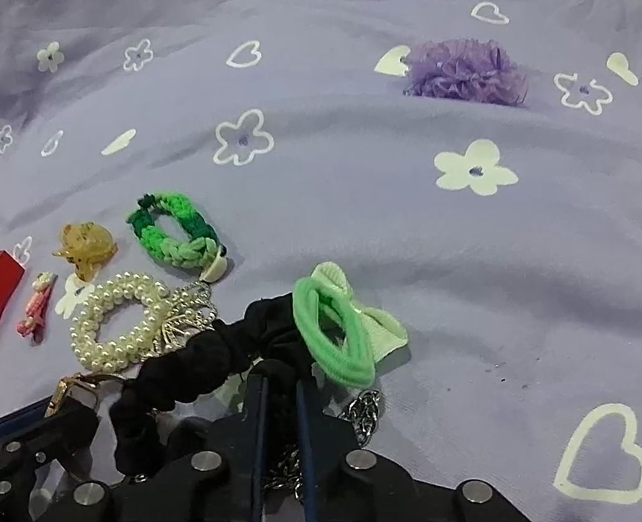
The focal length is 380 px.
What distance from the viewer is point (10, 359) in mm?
193

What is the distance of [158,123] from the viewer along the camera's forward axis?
0.971 feet

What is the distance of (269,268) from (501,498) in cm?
13.7

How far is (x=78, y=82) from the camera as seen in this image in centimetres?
37.3

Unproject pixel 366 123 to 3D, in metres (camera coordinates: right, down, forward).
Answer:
(0.028, -0.081, 0.215)

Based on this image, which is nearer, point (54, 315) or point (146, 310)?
point (146, 310)

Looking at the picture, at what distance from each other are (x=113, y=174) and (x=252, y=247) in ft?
0.558

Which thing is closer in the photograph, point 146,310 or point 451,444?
point 451,444

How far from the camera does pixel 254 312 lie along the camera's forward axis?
0.141m

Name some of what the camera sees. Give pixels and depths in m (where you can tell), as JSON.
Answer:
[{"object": "black scrunchie", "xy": [201, 358], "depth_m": 0.125}, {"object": "mint hair tie", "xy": [334, 329]}, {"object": "lilac flowered bedspread", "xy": [393, 208], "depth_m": 0.177}, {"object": "silver chain", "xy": [363, 410]}, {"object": "purple scrunchie", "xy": [465, 69], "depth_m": 0.198}]

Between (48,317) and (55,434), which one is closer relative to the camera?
(55,434)

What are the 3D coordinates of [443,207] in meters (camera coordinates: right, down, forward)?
(0.057, -0.025, 0.170)

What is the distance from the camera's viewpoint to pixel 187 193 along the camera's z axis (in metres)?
0.230

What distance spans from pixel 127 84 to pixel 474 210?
0.382 metres

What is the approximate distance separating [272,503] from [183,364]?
0.059 m

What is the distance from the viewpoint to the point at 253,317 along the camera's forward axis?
0.459 ft

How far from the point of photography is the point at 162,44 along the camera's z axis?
0.358 meters

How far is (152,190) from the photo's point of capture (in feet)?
0.794
